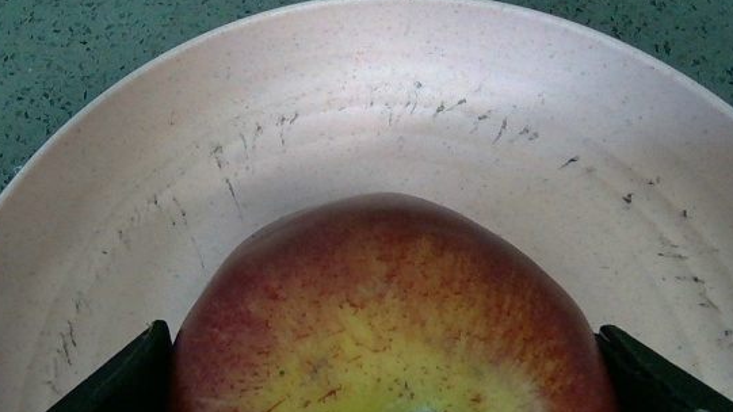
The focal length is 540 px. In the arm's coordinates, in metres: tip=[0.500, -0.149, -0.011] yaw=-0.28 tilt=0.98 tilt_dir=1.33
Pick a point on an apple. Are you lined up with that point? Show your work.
Apple: pixel (389, 381)
Where the gripper would land if lowered vertically: (374, 344)
Offset right in the image ≈ 0.000 m
Offset up in the image ≈ -0.012 m
Image right, in the arm's axes = (cos(yaw), sin(yaw)) = (cos(-0.28), sin(-0.28)) = (0.961, -0.276)
Image up, in the arm's axes = (-sin(yaw), cos(yaw)) = (0.276, 0.961)
Move = offset right · image right + offset up · image up = 0.000 · (0.961, -0.276) + (-0.012) · (0.276, 0.961) = (-0.003, -0.012) m
Target = tip + move = (0.500, -0.149) + (-0.003, -0.012) = (0.497, -0.161) m
Length of the move = √((-0.003)² + (-0.012)²) = 0.012 m
Lined up (within 0.02 m)? 0.012 < 0.02, so yes
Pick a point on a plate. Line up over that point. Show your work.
Plate: pixel (510, 114)
Where the gripper would land if lowered vertically: (374, 344)
Offset right in the image ≈ 0.042 m
Offset up in the image ≈ 0.075 m
Image right, in the arm's axes = (cos(yaw), sin(yaw)) = (cos(-0.28), sin(-0.28)) = (0.961, -0.276)
Image up, in the arm's axes = (-sin(yaw), cos(yaw)) = (0.276, 0.961)
Move = offset right · image right + offset up · image up = 0.042 · (0.961, -0.276) + 0.075 · (0.276, 0.961) = (0.061, 0.060) m
Target = tip + move = (0.500, -0.149) + (0.061, 0.060) = (0.561, -0.089) m
Length of the move = √(0.061² + 0.060²) = 0.086 m
Lined up already (within 0.02 m)? 0.086 ≥ 0.02, so no
